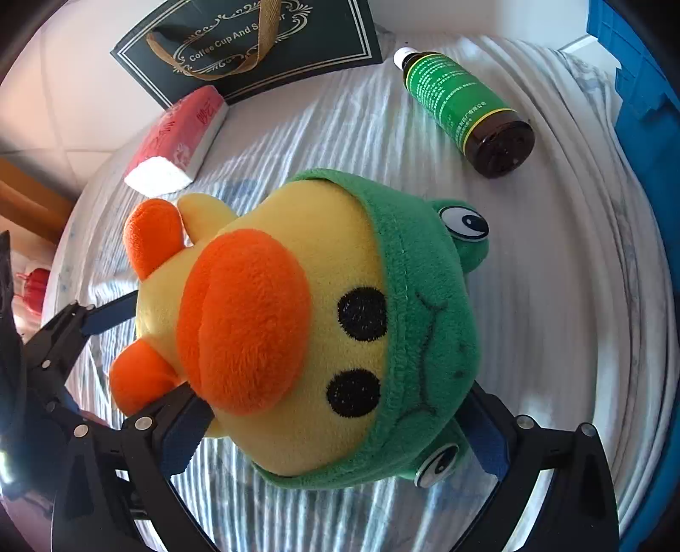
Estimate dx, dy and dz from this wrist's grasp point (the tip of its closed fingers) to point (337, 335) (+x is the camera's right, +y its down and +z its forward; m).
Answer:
(0.000, -0.025, -0.067)

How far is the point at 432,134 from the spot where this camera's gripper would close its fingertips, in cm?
17.1

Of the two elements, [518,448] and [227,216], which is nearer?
[518,448]

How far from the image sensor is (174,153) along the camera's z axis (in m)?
0.179

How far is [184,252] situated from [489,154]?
0.173m

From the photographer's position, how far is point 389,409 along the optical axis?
0.060 metres

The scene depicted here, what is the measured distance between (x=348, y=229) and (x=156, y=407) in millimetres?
89

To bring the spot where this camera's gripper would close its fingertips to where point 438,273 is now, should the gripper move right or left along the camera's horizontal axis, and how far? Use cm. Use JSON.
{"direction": "right", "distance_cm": 2.6}

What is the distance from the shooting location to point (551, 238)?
11.9cm

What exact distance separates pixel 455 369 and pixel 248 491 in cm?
16.1

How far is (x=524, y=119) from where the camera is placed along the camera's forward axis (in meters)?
0.137

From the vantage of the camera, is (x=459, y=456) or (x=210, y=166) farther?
(x=210, y=166)

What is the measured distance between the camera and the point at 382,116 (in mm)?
178

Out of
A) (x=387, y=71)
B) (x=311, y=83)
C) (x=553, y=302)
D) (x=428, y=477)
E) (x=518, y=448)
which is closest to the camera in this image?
(x=518, y=448)

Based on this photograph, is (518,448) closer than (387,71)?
Yes

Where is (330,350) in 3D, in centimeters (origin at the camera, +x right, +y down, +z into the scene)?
(-0.1, 1.5, 6.2)

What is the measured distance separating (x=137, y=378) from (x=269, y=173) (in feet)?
0.566

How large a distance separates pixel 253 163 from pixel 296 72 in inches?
5.39

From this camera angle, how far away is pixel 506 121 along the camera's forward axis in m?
0.099

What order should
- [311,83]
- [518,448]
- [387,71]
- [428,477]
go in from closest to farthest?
[518,448] → [428,477] → [387,71] → [311,83]

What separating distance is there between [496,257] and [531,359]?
0.061 m

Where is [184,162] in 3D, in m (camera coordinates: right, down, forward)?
(-0.139, -0.118, 0.193)

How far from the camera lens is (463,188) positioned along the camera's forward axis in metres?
0.144

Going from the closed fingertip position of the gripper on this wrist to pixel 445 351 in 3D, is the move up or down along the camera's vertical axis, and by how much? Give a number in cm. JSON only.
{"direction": "up", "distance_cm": 2.0}

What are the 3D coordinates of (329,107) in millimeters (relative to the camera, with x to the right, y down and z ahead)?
(-5, -166, 197)

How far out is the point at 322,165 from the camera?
0.178 m

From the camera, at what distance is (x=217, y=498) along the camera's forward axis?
0.133m
